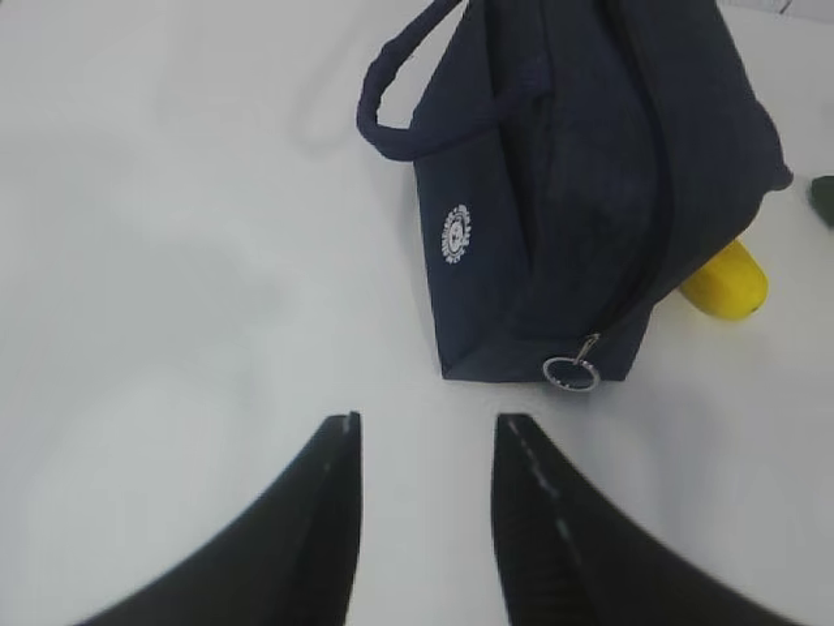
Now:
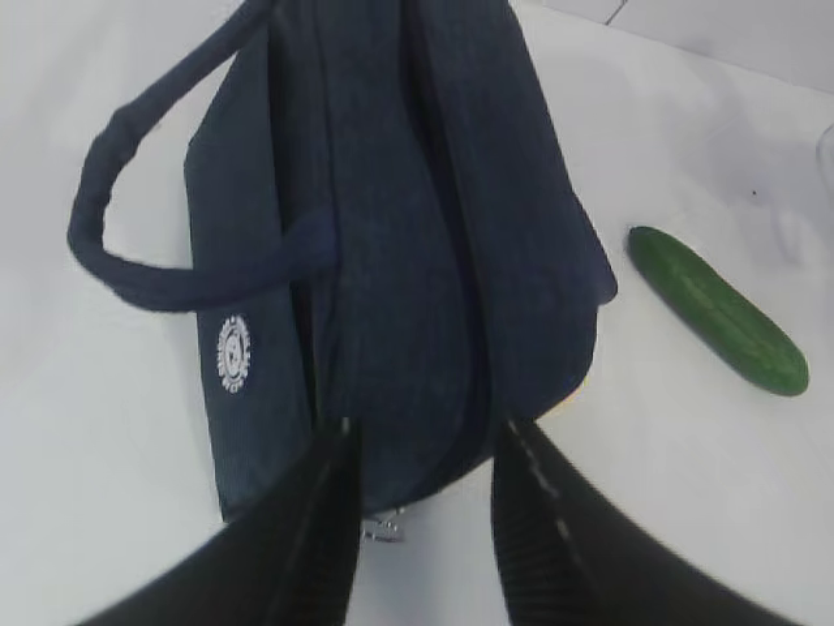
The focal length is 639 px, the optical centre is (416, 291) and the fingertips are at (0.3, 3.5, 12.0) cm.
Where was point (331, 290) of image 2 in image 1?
[547, 110]
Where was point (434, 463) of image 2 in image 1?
[626, 264]
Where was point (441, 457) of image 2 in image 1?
[633, 253]
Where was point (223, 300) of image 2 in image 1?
[464, 138]
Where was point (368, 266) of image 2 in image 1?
[575, 95]
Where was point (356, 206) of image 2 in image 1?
[564, 58]
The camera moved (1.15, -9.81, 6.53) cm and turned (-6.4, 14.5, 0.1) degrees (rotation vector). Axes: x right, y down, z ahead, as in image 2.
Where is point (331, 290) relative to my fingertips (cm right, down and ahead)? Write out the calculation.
Same point in image 1: (547, 110)
Lens distortion: small
With the camera's turn undone = (547, 110) rotated by (6.4, -14.5, -0.1) degrees = (385, 34)
Parallax in y = 34 − 290 = -256 px
Pixels from centre = 34 − 291 = -257 px
Depth = (focal length × move down − pixels from centre × move ahead) / parallax = (639 × (-9.81) − (-257) × 6.53) / (-256) = (-6268.59 − (-1678.21)) / (-256) = -4590.38 / (-256) = 17.9 cm
Right of the camera = (x − centre x) × depth / focal length = (331 − 416) × 17.9 / 639 = -2.4 cm
Down from the camera = (y − centre y) × depth / focal length = (290 − 291) × 17.9 / 639 = 0.0 cm
From the fingertips = (right, down, depth) − fingertips = (-2.4, 0.0, 17.9) − (0.3, 3.5, 12.0) = (-2.7, -3.5, 5.9) cm
Between the fingers? no
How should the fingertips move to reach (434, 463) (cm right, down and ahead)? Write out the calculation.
Same point in image 1: (626, 264)
Lens distortion: small
With the camera's turn undone = (626, 264) rotated by (6.4, -14.5, -0.1) degrees = (458, 194)
Parallax in y = 194 − 463 = -269 px
Pixels from centre = 194 − 291 = -97 px
Depth = (focal length × move down − pixels from centre × move ahead) / parallax = (639 × (-9.81) − (-97) × 6.53) / (-269) = (-6268.59 − (-633.41)) / (-269) = -5635.18 / (-269) = 20.9 cm
Right of the camera = (x − centre x) × depth / focal length = (434 − 416) × 20.9 / 639 = 0.6 cm
Down from the camera = (y − centre y) × depth / focal length = (463 − 291) × 20.9 / 639 = 5.6 cm
From the fingertips = (right, down, depth) − fingertips = (0.6, 5.6, 20.9) − (0.3, 3.5, 12.0) = (0.3, 2.1, 8.9) cm
Between the fingers? no
